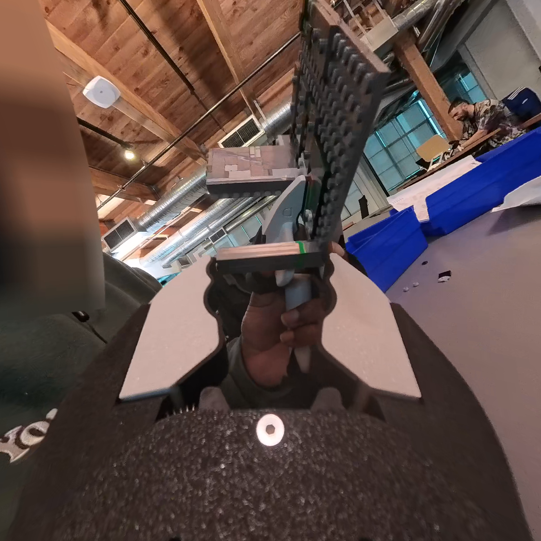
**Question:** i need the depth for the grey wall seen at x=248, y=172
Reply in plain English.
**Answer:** The camera is 17.0 centimeters from the grey wall seen at x=248, y=172.

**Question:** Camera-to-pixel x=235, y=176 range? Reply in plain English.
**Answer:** Approximately 16.8 centimeters.

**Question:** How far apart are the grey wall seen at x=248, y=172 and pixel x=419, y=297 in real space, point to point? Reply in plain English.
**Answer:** It's about 32.3 centimeters.

